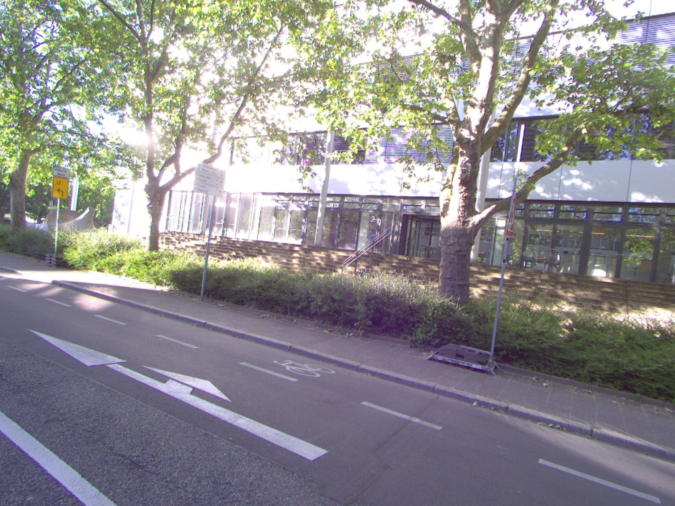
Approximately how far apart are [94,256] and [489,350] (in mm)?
13170

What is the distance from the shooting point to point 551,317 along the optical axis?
28.0ft

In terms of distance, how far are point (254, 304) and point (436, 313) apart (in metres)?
4.70

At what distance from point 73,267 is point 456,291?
13.6 metres

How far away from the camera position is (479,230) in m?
8.75

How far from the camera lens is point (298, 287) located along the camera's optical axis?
9825 mm

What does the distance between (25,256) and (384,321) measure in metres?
16.2

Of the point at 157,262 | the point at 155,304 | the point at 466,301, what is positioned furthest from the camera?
the point at 157,262

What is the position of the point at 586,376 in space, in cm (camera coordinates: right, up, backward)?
(412, -196, -695)

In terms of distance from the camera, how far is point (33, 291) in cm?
987

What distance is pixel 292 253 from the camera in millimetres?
19698

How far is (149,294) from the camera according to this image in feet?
37.5

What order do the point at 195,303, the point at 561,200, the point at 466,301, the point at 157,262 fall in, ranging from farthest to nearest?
the point at 561,200, the point at 157,262, the point at 195,303, the point at 466,301

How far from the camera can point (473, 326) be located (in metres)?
7.83

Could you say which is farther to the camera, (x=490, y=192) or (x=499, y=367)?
(x=490, y=192)

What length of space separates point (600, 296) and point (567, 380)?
302 inches

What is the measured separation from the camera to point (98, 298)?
10278 millimetres

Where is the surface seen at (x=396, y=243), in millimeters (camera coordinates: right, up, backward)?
(3188, 519, -22760)

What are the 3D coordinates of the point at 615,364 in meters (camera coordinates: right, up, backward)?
(4.50, -1.74, -6.82)

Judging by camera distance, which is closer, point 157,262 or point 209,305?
point 209,305

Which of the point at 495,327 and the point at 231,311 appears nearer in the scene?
the point at 495,327

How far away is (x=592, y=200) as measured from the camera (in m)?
18.2

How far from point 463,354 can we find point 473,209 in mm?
3070
